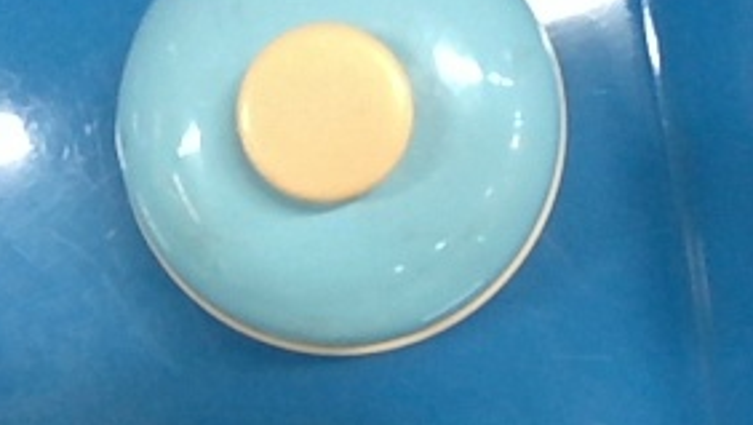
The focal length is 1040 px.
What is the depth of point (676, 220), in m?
0.155
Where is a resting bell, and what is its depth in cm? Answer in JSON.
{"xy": [345, 126], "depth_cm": 11.5}
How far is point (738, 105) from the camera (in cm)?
13.8
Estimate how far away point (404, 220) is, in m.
0.122
